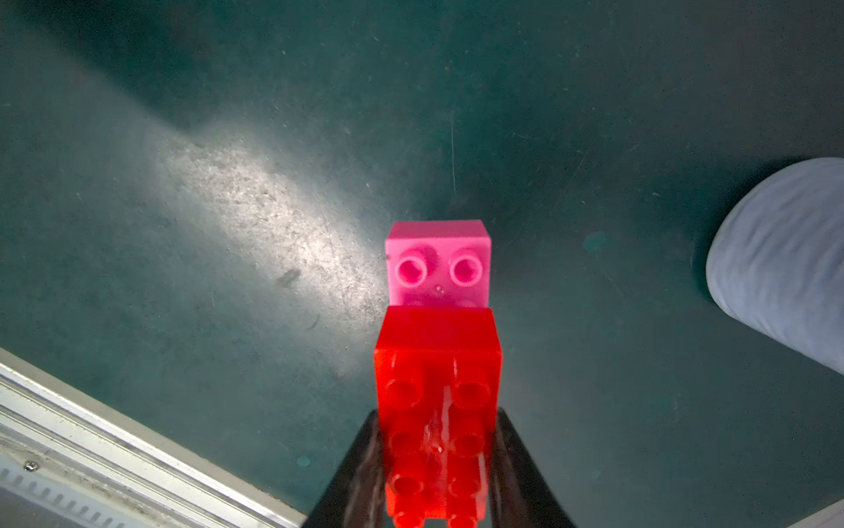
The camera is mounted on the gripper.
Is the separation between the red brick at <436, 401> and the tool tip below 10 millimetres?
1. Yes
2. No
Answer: 2. No
